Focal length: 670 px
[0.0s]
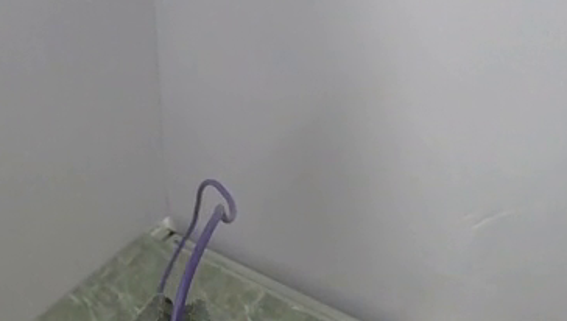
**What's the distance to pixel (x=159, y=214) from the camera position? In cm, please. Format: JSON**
{"estimate_cm": 104.6}

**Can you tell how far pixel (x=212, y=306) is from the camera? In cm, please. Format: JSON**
{"estimate_cm": 90.5}

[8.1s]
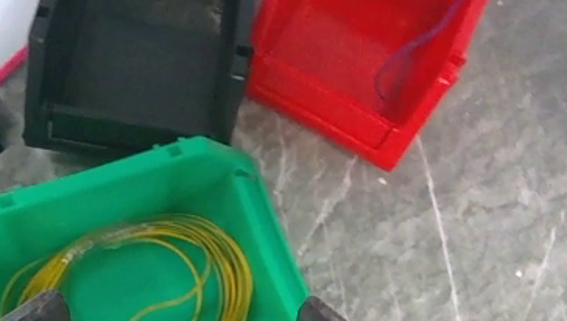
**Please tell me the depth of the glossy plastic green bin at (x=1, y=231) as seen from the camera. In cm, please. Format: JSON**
{"estimate_cm": 32.8}

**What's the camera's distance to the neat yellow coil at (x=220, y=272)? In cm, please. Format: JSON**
{"estimate_cm": 39.2}

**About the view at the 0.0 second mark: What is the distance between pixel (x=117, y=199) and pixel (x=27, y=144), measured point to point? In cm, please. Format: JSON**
{"estimate_cm": 20.1}

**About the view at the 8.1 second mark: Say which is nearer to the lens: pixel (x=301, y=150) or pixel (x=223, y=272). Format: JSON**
{"estimate": "pixel (x=223, y=272)"}

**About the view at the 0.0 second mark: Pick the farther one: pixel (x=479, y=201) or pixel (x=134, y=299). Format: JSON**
{"estimate": "pixel (x=134, y=299)"}

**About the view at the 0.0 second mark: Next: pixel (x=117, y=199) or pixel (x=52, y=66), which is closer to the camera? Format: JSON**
{"estimate": "pixel (x=52, y=66)"}

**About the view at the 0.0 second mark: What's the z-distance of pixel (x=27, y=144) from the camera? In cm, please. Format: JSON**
{"estimate_cm": 76.3}

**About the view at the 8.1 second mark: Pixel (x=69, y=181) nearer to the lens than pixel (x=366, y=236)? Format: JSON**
{"estimate": true}

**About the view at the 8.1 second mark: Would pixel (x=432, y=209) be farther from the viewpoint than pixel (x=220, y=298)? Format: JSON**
{"estimate": true}

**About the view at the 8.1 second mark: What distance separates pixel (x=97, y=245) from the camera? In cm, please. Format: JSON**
{"estimate_cm": 37.9}

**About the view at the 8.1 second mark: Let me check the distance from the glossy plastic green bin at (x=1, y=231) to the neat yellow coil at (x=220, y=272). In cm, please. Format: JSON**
{"estimate_cm": 12.7}

